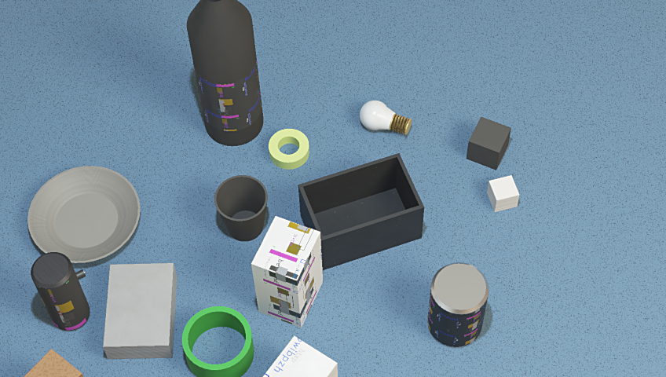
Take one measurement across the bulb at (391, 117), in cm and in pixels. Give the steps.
True size ≈ 7.6 cm
Endpoints: (359, 113), (411, 120)
Size in pixels = √((411 − 359)² + (120 − 113)²) = 52 px
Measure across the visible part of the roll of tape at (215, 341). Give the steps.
True size ≈ 9.1 cm
Endpoints: (182, 341), (252, 341)
Size in pixels = 252 − 182 = 70 px
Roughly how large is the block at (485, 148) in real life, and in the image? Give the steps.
True size ≈ 6.3 cm
Endpoints: (480, 163), (496, 122)
Size in pixels = √((496 − 480)² + (163 − 122)²) = 44 px
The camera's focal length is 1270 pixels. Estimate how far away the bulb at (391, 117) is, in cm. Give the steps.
Distance from the camera = focal length × true size ÷ size in pixels = 1270 × 7.6 ÷ 52 = 185.6 cm
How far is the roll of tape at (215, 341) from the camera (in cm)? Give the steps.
Distance from the camera = focal length × true size ÷ size in pixels = 1270 × 9.1 ÷ 70 = 165.1 cm
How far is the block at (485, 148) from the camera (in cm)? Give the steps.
Distance from the camera = focal length × true size ÷ size in pixels = 1270 × 6.3 ÷ 44 = 181.8 cm
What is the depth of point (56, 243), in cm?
178.4
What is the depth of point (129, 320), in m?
1.685
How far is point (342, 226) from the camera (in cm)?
179.7
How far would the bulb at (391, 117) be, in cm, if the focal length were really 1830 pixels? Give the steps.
Distance from the camera = focal length × true size ÷ size in pixels = 1830 × 7.6 ÷ 52 = 267.5 cm
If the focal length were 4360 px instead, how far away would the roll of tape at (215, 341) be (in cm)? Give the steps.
Distance from the camera = focal length × true size ÷ size in pixels = 4360 × 9.1 ÷ 70 = 566.8 cm
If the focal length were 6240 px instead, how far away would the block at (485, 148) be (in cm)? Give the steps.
Distance from the camera = focal length × true size ÷ size in pixels = 6240 × 6.3 ÷ 44 = 893.5 cm
